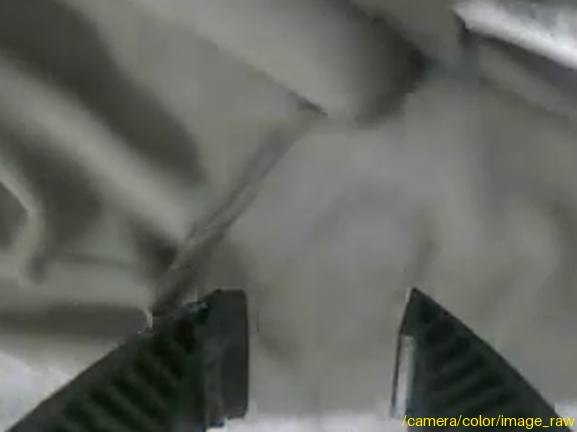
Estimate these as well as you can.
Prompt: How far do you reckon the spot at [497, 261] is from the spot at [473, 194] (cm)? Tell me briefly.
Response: Around 2.0 centimeters.

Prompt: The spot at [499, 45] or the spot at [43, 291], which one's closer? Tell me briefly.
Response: The spot at [499, 45], I think.

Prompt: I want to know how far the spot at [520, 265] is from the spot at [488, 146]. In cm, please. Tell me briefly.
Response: Roughly 3.3 centimeters.

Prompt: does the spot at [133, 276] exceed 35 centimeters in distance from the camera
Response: Nope

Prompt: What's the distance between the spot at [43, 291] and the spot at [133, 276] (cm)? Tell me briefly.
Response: My estimate is 2.1 centimeters.

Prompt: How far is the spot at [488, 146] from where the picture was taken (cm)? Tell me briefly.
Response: 18.8 centimeters or so.

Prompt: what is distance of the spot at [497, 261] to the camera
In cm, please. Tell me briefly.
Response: That's 20.2 centimeters.

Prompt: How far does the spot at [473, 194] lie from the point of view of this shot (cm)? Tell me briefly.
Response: Close to 19.4 centimeters.

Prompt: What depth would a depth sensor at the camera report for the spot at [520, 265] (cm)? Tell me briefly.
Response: The depth is 20.3 centimeters.

